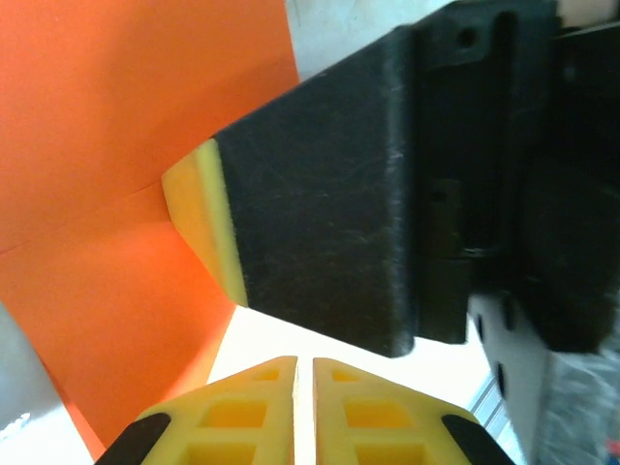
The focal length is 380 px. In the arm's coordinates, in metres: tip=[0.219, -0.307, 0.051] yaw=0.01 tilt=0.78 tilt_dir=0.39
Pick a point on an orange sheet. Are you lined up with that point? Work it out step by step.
Orange sheet: pixel (114, 86)
Spot straight below the gripper: (225, 325)
Offset right in the image ≈ -0.028 m
Offset up in the image ≈ 0.069 m
Image right, in the arm's axes = (cos(yaw), sin(yaw)) = (cos(0.01), sin(0.01)) = (1.000, 0.010)
Image up, in the arm's axes = (-sin(yaw), cos(yaw)) = (-0.010, 1.000)
Move = offset right × image right + offset up × image up = -0.028 × (1.000, 0.010) + 0.069 × (-0.010, 1.000) = (-0.029, 0.069) m
Target = tip + move = (0.219, -0.307) + (-0.029, 0.069) = (0.190, -0.238) m
Length of the move = √((-0.029)² + 0.069²) = 0.075 m
Lined up (within 0.02 m)? 0.075 ≥ 0.02, so no
